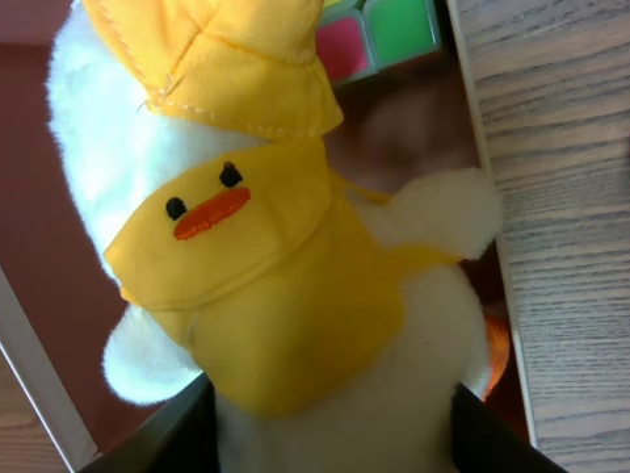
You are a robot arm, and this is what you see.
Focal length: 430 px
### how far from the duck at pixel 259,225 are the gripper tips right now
approximately 4.6 centimeters

